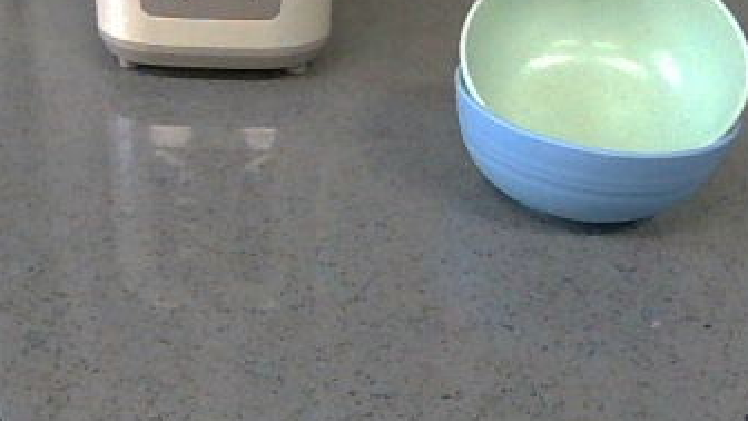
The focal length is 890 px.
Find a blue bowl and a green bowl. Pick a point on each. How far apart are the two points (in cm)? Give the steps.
Blue bowl: pixel (559, 179), depth ≈ 39.2 cm
Green bowl: pixel (595, 50), depth ≈ 47.2 cm
Offset across the image ≈ 8.6 cm
Depth offset = 47.2 - 39.2 = 8.0 cm
Total distance = √(offset across the image² + depth offset²) = √(8.6² + 8.0²) = 11.7 cm
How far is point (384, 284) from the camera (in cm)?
38.5
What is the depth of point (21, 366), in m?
0.333
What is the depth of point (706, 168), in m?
0.394
